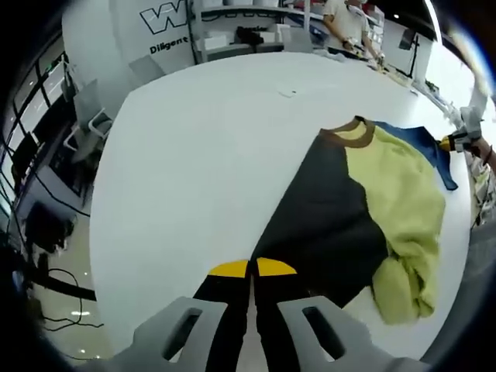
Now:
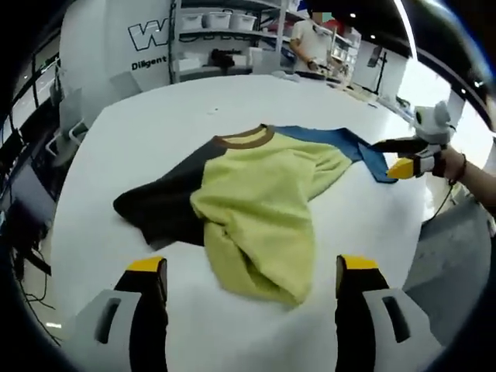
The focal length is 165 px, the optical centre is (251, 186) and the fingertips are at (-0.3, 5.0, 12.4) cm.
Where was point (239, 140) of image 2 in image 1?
[348, 135]
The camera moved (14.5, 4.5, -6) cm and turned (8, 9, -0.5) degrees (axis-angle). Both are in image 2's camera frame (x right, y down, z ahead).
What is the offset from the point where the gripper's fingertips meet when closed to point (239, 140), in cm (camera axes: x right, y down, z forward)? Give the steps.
In image 1: (348, 135)
Lens distortion: too large to triangulate
Estimated depth: about 31.7 cm
Right of the camera: about -2.5 cm
Down from the camera: about -9.0 cm
From the fingertips = (right, down, depth) - fingertips = (-2.5, -9.0, 31.7) - (-0.3, 5.0, 12.4) = (-2.2, -14.0, 19.3) cm
Would closing now pinch that exact spot? no
